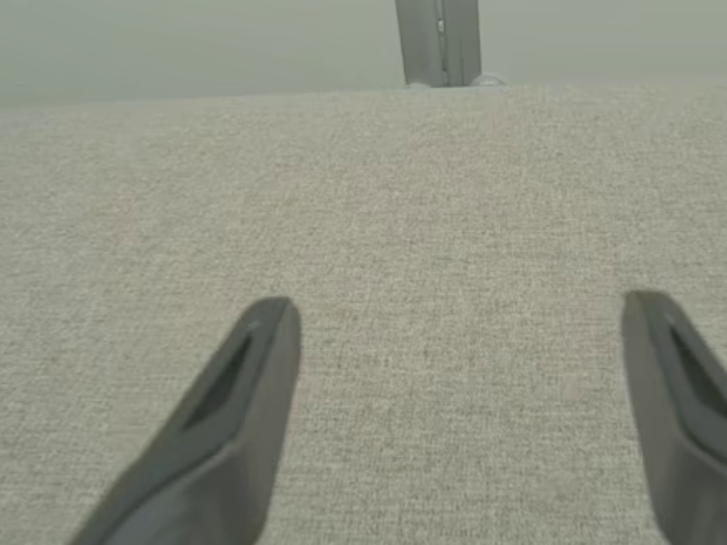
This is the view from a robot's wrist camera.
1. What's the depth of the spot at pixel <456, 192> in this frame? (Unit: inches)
13.1 inches or so.
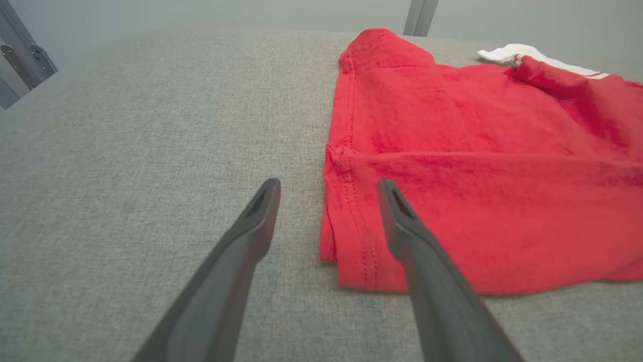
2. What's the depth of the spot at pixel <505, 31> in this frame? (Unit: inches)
26.3 inches or so.
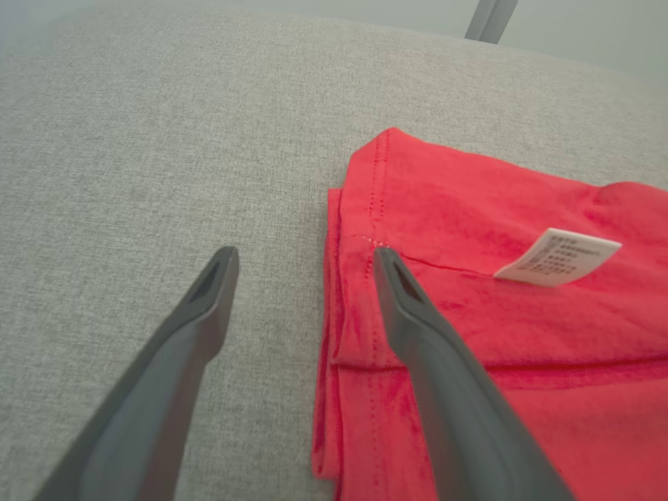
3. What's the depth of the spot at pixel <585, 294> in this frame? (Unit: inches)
5.5 inches or so.
